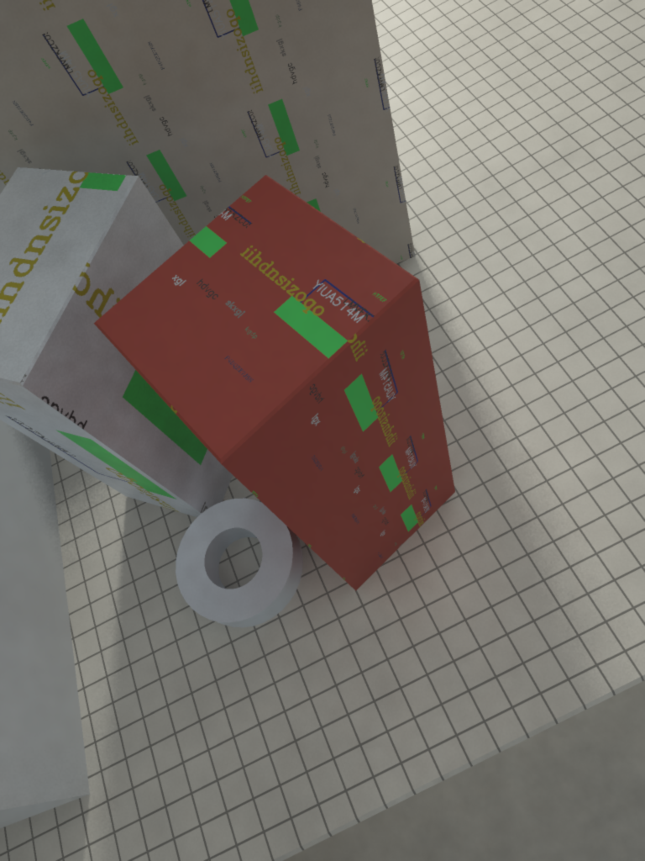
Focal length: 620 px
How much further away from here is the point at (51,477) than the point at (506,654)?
10.5cm
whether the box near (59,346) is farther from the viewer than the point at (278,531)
No
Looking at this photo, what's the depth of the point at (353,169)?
32.5cm
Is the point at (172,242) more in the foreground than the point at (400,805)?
Yes
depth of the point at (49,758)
29.1cm
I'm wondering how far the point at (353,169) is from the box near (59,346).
18.6cm
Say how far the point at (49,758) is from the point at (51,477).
16.7cm
